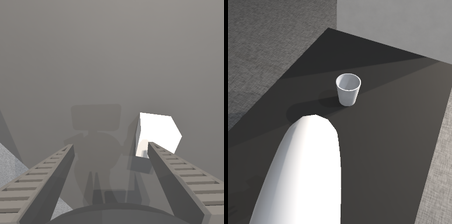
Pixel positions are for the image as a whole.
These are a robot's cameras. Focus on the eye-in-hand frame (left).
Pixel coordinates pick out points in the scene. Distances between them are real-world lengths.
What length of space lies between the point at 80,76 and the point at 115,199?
0.31 meters

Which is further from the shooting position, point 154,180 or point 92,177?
point 92,177

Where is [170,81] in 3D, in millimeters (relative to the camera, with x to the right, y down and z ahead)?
(68, -35, 125)

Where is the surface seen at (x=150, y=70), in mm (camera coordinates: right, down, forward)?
(44, -48, 124)

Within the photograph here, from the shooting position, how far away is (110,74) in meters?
0.13

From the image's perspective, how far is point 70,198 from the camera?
33.1 centimetres

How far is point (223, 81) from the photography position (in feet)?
0.38

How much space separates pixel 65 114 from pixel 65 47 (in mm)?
97

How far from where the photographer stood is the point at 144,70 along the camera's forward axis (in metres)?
0.12

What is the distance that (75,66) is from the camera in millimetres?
138

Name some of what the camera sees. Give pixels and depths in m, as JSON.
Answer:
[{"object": "block", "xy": [156, 133], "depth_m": 0.114}]

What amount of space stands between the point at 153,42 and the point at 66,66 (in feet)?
0.35

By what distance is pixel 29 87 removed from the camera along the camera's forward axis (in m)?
0.17

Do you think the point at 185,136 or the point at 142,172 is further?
the point at 142,172

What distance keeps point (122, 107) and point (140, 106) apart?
24mm

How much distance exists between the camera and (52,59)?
13.9 centimetres

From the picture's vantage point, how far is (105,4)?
0.342 ft

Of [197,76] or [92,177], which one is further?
[92,177]
